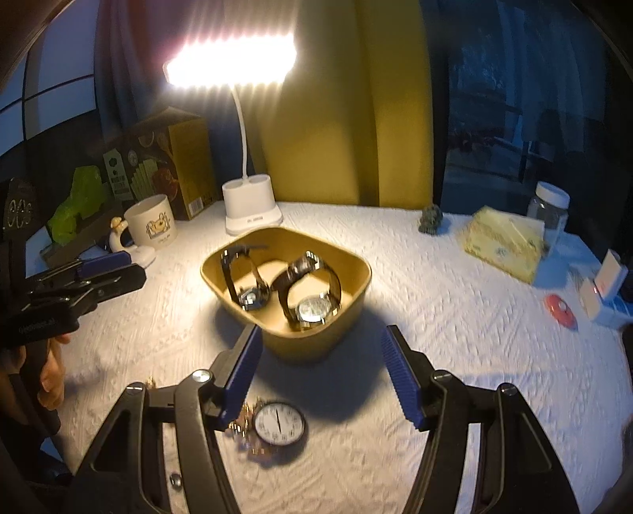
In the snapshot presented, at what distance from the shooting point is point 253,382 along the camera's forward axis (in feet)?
0.61

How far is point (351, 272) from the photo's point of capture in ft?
0.79

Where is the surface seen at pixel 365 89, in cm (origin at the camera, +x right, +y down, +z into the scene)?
(7.6, -29.7, 32.7)

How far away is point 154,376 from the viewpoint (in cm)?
18.2

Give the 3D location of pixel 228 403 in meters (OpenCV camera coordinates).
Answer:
(-0.031, 0.047, 0.067)

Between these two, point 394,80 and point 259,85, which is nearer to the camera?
point 394,80

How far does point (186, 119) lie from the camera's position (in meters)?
0.38

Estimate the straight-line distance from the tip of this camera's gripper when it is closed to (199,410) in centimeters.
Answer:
8.2

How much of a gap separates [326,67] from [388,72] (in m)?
0.10

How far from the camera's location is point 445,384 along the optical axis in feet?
0.22

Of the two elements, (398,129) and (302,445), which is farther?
(398,129)

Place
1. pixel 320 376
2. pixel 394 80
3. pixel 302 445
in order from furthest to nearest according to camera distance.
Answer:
pixel 394 80 → pixel 320 376 → pixel 302 445

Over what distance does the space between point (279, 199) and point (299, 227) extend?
0.13 meters

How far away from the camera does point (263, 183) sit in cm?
41.0

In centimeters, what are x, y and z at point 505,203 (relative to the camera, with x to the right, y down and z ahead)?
(57.9, -19.3, 58.1)

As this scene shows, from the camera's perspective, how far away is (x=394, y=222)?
39.8cm

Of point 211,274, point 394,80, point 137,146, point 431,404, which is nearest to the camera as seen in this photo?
point 431,404

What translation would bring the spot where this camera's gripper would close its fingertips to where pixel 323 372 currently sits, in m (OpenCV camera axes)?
(0.001, 0.055, 0.063)

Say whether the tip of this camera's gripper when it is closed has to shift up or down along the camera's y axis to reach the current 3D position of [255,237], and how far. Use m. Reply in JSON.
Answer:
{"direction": "up", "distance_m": 0.070}

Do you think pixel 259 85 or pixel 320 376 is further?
pixel 259 85

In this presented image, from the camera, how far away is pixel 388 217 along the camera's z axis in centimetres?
41.4

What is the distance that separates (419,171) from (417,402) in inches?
15.60

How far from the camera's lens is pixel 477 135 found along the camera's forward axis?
56.3 centimetres

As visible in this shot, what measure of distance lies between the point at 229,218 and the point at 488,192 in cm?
69.6

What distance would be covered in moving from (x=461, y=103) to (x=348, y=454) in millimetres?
835

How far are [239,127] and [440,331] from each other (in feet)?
1.76

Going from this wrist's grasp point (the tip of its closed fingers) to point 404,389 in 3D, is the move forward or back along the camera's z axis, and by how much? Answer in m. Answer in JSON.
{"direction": "back", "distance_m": 0.051}
